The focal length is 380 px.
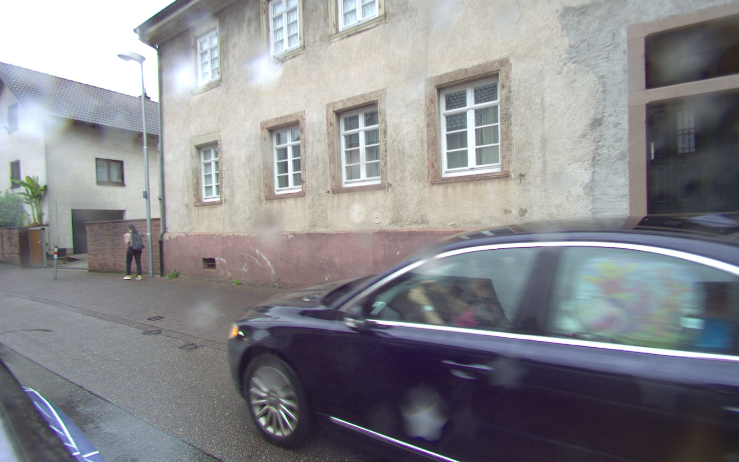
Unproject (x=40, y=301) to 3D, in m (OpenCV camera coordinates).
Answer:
(-7.05, 1.53, 8.38)

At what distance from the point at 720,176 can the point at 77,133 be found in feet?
76.6

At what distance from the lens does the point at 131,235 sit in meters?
10.7

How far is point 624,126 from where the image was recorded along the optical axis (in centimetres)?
485

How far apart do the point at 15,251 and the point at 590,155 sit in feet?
68.2

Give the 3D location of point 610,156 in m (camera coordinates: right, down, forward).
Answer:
(3.19, -0.92, 4.96)

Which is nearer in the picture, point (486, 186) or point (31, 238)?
point (486, 186)

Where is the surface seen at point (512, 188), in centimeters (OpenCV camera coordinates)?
(218, -58, 564)

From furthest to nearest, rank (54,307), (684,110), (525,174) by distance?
(54,307), (684,110), (525,174)

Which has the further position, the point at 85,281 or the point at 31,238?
the point at 31,238

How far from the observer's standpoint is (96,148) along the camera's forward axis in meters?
19.2

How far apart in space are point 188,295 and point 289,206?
285cm

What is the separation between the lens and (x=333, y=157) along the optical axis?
24.7 feet

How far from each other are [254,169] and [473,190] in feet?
17.0

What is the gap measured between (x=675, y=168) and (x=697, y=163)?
0.89ft

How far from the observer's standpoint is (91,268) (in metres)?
13.3

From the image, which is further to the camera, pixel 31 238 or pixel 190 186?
pixel 31 238

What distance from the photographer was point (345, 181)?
7625 millimetres

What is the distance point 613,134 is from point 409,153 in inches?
115

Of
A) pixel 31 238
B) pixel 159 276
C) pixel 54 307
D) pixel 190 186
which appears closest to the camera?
pixel 54 307

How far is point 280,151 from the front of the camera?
29.6 ft

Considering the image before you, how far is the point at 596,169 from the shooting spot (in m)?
5.01

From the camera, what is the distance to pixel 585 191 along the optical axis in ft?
16.8
